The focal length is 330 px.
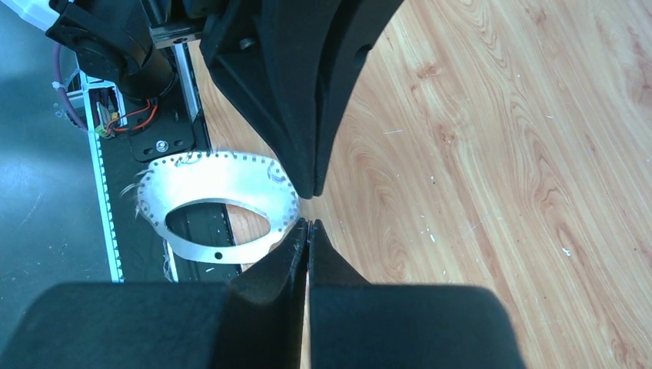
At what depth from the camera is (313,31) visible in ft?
0.294

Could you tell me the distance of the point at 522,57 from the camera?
0.428m

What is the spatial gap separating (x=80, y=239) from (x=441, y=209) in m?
0.401

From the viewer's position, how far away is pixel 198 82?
0.406m

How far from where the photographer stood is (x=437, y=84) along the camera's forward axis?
1.362 feet

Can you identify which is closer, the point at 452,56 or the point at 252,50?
the point at 252,50

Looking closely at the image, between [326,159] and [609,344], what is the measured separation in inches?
15.83

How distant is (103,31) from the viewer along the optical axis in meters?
0.267

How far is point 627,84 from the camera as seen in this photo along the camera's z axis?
42.3 centimetres

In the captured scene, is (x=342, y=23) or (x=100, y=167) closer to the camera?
(x=342, y=23)

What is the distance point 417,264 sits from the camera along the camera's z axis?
362 mm

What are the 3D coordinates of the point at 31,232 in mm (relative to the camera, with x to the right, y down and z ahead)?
(-317, 54, 356)

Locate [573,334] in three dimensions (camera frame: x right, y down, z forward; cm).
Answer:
(26.8, 16.2, 35.0)

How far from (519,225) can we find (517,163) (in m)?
0.075

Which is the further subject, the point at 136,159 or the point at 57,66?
the point at 57,66

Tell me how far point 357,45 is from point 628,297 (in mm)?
444

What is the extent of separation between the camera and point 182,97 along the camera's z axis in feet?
1.294

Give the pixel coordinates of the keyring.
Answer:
[223, 178]
